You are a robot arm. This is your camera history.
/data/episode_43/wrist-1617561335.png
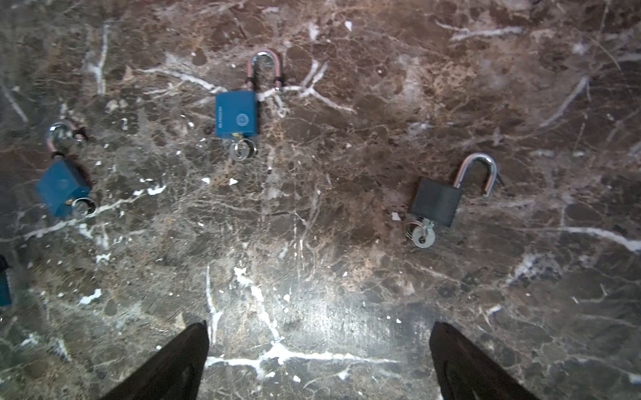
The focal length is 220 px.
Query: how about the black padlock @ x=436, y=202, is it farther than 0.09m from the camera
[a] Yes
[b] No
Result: [a]
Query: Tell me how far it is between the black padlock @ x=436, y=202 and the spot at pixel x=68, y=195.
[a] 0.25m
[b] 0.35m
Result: [b]
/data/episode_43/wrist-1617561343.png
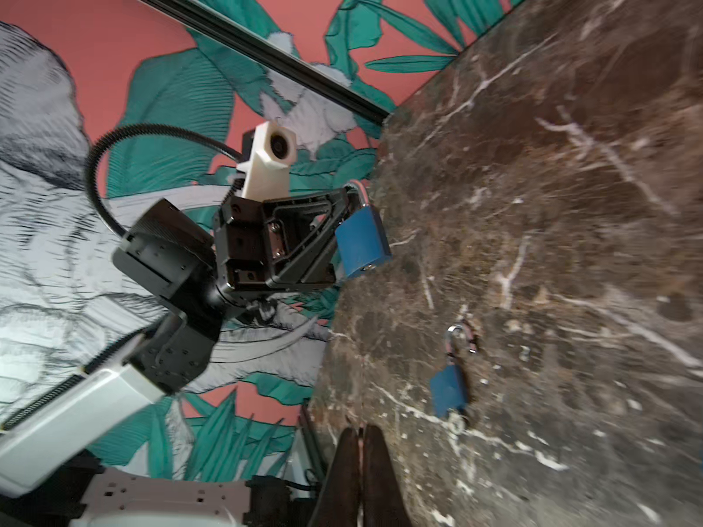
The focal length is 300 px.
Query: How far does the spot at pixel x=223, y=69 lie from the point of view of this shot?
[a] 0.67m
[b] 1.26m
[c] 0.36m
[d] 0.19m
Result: [a]
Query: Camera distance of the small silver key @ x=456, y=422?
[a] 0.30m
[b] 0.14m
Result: [a]
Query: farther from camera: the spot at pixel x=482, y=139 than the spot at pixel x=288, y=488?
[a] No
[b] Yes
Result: [a]
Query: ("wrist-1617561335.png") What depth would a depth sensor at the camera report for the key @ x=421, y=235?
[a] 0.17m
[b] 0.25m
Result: [a]
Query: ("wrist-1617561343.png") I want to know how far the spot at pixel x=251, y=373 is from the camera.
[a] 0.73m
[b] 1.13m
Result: [a]
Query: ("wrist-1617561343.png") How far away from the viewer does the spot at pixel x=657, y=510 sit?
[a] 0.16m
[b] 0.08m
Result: [a]
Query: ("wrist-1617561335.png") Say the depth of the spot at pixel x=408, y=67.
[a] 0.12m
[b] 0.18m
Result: [b]
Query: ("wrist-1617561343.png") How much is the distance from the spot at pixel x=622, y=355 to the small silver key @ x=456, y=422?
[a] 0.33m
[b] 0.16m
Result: [b]
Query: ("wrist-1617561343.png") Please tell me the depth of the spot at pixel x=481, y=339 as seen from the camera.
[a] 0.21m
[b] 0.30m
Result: [b]
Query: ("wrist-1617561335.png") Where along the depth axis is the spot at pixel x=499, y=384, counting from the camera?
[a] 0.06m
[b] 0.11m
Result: [a]
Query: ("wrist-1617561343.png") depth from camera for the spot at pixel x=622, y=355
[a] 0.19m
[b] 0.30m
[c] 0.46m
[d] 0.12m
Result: [a]
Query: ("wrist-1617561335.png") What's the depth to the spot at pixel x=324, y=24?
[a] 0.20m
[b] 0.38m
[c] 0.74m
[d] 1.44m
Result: [a]
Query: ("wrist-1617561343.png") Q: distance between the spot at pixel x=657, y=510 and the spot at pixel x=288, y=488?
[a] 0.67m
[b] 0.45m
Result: [b]
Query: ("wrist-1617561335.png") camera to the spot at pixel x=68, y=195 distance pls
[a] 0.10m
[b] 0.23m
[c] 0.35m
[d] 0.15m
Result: [b]
